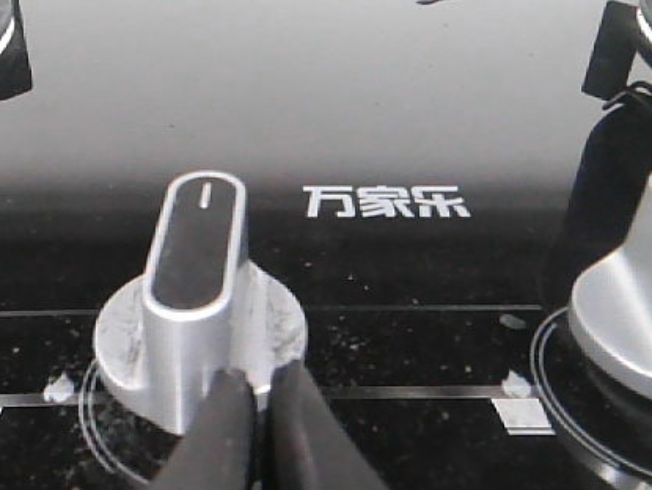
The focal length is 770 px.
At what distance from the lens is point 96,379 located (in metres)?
0.178

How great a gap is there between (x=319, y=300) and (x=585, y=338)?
0.065 metres

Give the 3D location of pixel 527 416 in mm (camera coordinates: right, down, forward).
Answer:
(44, 38, 178)

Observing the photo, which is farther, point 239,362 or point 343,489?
point 239,362

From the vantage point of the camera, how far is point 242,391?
10.3 centimetres

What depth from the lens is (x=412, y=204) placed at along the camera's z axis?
0.241m

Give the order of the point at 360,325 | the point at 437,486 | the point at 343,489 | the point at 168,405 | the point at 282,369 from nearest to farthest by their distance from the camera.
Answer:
the point at 343,489
the point at 282,369
the point at 168,405
the point at 437,486
the point at 360,325

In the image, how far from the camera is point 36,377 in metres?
0.177

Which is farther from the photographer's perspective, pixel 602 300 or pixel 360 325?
pixel 360 325

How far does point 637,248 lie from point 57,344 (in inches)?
5.26

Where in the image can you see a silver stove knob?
[197,291]

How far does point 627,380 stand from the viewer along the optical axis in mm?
162

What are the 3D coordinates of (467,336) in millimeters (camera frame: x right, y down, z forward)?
(35, 23, 197)

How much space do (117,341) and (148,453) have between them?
30 mm

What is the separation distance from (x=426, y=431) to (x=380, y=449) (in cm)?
1.1

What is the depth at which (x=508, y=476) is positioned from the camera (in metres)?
0.165

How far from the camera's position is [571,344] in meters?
0.195

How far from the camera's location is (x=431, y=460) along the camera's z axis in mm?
167
